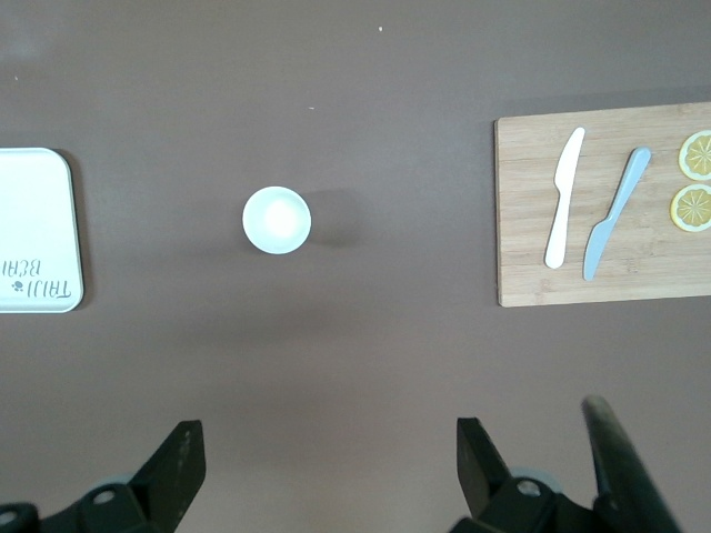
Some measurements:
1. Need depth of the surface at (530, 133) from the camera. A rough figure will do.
21in
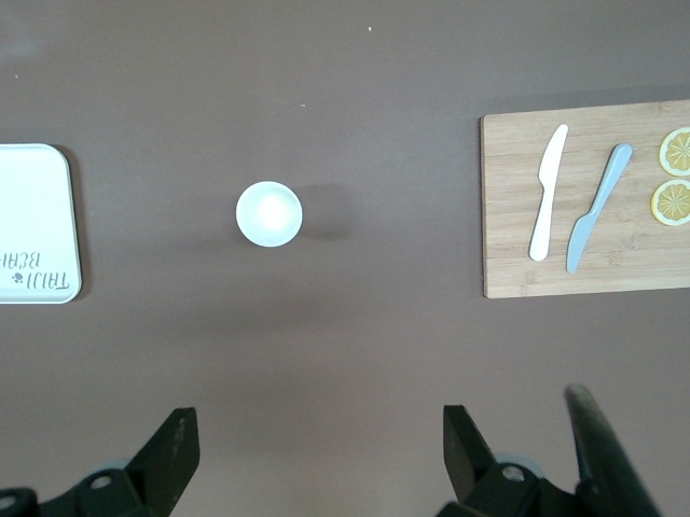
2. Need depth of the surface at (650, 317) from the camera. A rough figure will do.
22in
